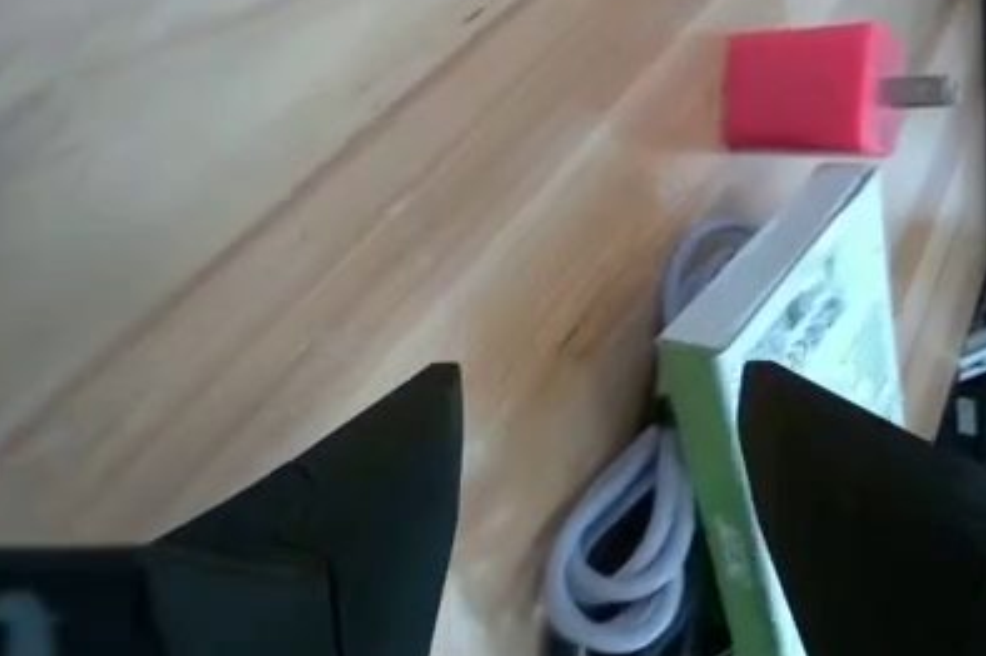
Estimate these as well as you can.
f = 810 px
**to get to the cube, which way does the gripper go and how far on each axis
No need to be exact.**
6 cm right, 3 cm up, 11 cm forward.

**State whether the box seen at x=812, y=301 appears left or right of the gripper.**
Right.

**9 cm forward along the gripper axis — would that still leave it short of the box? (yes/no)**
No.

